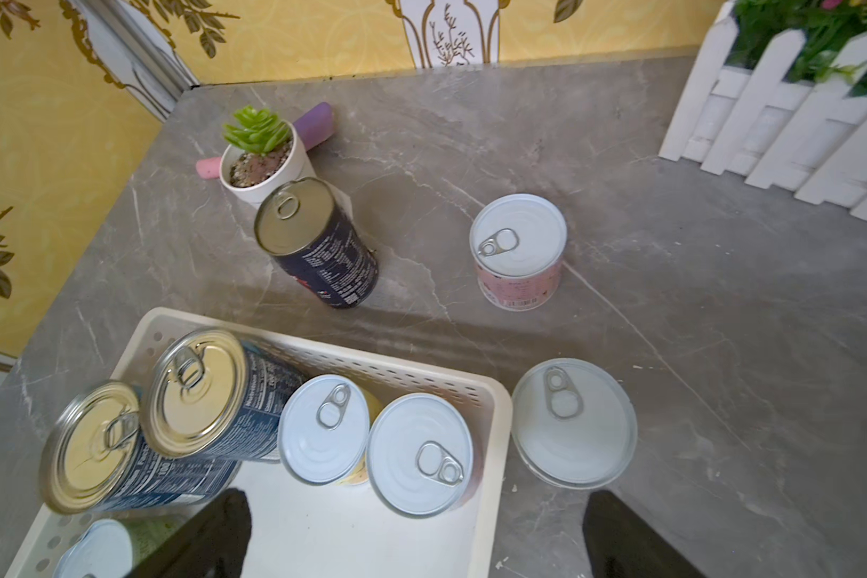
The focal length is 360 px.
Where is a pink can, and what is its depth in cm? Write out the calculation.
Location: (518, 231)
Edges: (470, 243), (561, 259)
Apparent span = √((561 − 470)² + (259 − 243)²) = 92 px
Real span ≈ 7.2 cm
Depth = focal length × real span / apparent span = 360 × 7.2 / 92 = 28.2 cm
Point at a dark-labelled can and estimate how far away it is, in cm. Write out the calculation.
Location: (304, 229)
Edges: (281, 267), (352, 225)
Apparent span = √((352 − 281)² + (267 − 225)²) = 82 px
Real span ≈ 7.0 cm
Depth = focal length × real span / apparent span = 360 × 7.0 / 82 = 30.7 cm
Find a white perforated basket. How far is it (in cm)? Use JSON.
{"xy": [340, 560], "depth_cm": 28.9}
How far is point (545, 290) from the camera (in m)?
0.31
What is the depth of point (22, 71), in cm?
49.8
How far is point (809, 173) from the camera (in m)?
0.29
